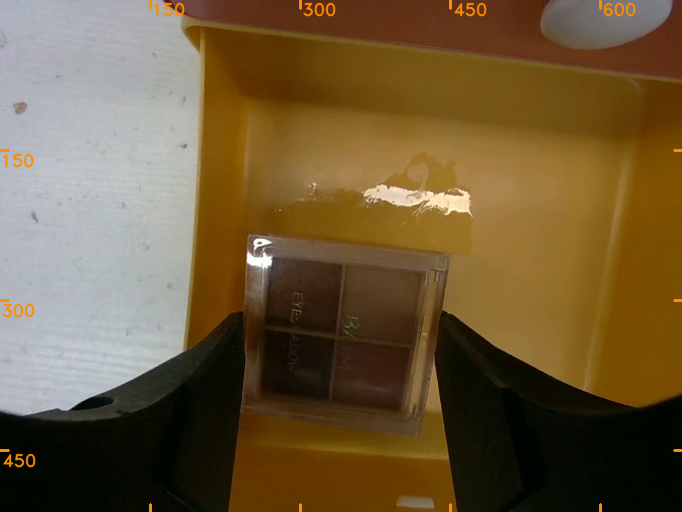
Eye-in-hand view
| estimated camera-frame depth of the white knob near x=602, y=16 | 0.076 metres |
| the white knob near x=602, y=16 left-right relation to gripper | right |
